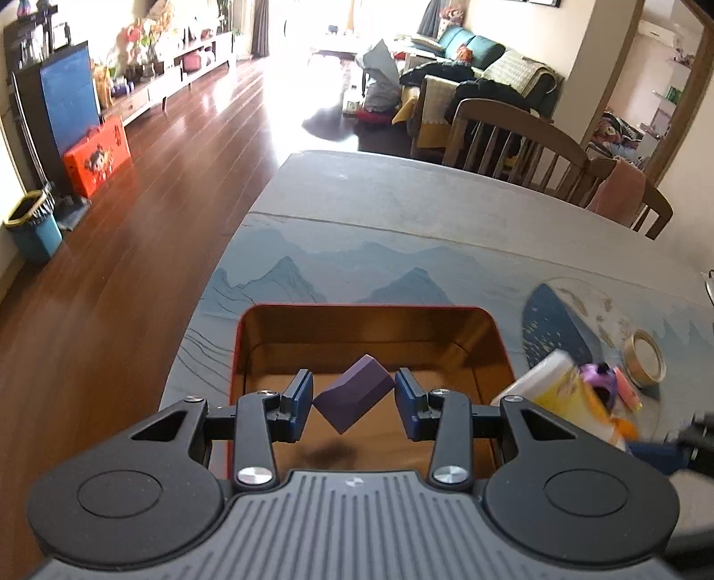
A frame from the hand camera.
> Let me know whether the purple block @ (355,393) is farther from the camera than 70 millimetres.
Yes.
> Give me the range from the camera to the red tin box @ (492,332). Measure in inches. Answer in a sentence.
The z-distance from the camera to the red tin box @ (492,332) is 9.3 inches.
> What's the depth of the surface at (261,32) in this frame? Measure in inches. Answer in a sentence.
The surface at (261,32) lies at roughly 126.0 inches from the camera.
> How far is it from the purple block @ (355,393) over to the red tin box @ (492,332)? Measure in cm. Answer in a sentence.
The estimated distance from the red tin box @ (492,332) to the purple block @ (355,393) is 13.5 centimetres.
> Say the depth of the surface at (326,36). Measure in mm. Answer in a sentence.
The range from the camera to the surface at (326,36) is 2561 millimetres.
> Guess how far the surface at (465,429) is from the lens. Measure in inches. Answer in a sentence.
The z-distance from the camera to the surface at (465,429) is 3.1 inches.
